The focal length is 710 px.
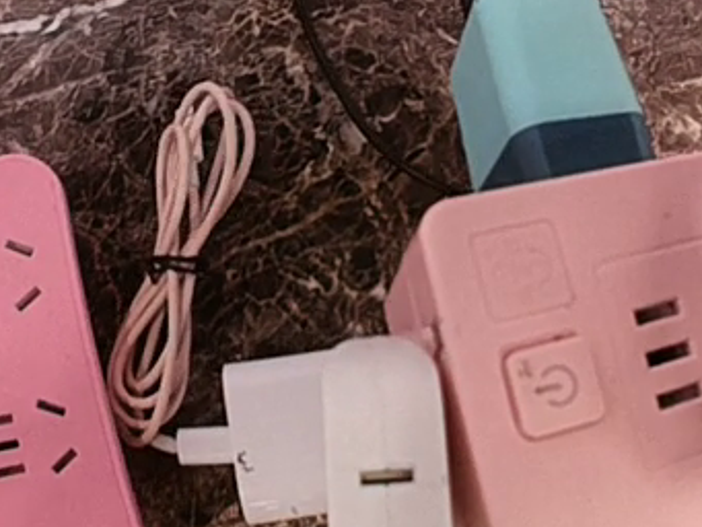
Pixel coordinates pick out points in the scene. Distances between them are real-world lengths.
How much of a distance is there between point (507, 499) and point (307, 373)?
3.6cm

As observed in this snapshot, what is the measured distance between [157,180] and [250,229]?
3.2cm

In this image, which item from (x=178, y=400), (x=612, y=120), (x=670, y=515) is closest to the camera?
(x=670, y=515)

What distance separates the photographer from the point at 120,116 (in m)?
0.21

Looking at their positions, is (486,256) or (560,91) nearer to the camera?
(486,256)

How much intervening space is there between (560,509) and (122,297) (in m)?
0.15

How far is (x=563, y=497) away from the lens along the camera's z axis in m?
0.09

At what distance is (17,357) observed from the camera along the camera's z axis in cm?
16.3

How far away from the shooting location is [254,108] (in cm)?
22.3

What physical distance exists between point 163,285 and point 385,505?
0.12m

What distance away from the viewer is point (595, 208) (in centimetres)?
10.1

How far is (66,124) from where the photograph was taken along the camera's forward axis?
21.1cm

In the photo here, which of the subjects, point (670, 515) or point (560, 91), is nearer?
point (670, 515)

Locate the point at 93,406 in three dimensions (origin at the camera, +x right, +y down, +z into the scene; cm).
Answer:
(-6.4, 3.6, 16.7)

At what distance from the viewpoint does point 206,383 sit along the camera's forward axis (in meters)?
0.20

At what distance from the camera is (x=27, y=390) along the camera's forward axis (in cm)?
16.2

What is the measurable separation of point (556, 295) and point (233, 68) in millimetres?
160

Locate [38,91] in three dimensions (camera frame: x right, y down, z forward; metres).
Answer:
(-0.103, -0.055, 0.211)

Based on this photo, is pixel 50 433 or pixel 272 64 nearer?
pixel 50 433

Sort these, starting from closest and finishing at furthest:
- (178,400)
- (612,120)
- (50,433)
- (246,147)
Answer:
1. (612,120)
2. (50,433)
3. (178,400)
4. (246,147)

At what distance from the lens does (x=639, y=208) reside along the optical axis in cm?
10.1

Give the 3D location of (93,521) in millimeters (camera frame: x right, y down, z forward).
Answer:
(-64, 64, 159)

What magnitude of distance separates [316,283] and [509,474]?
13.1 cm
